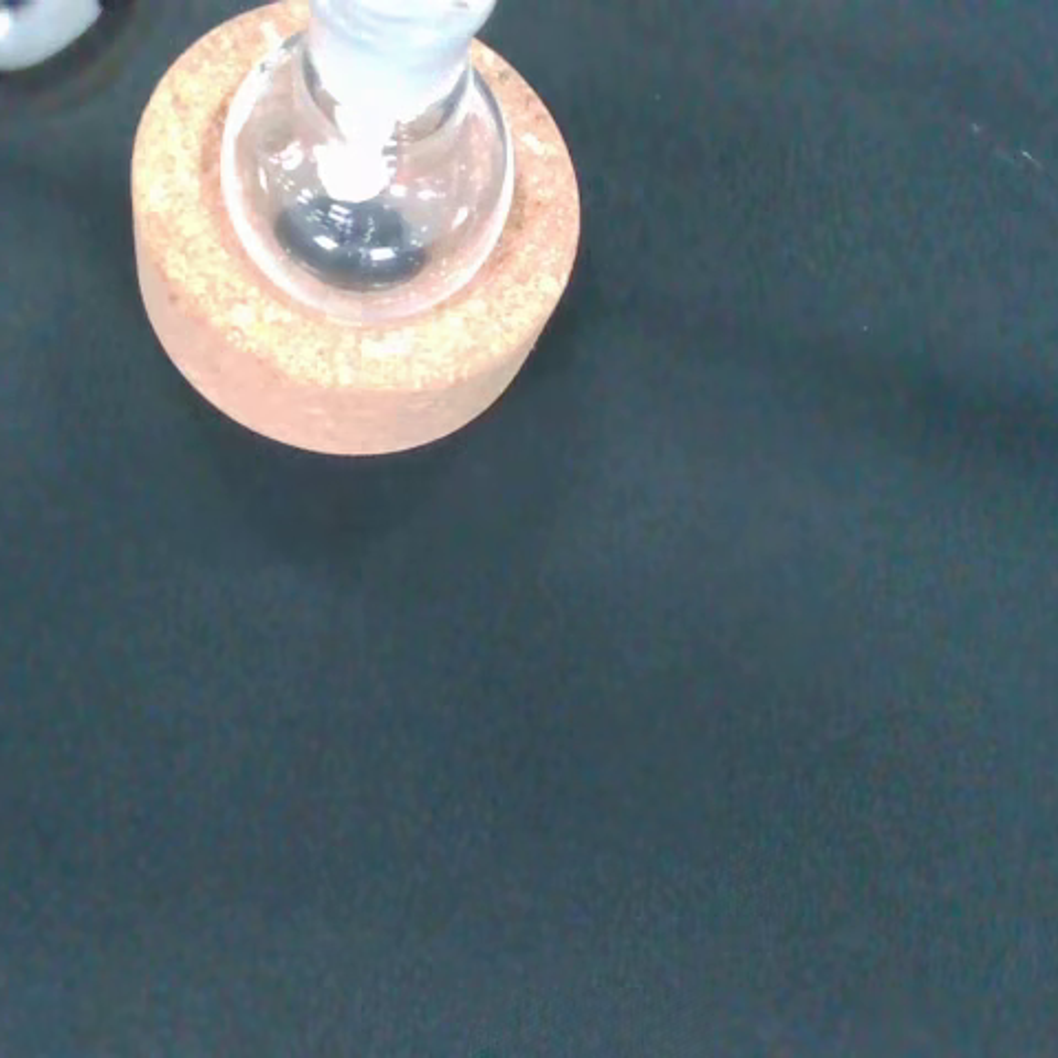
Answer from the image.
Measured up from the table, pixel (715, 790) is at 0.0 centimeters.
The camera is 23.4 centimeters above the table.
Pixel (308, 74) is 5.3 centimeters above the table.
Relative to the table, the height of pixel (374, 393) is 2.6 centimeters.
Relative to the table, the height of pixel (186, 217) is 3.1 centimeters.
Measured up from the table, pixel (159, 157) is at 3.1 centimeters.
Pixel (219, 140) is 3.3 centimeters above the table.
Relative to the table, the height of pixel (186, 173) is 3.2 centimeters.
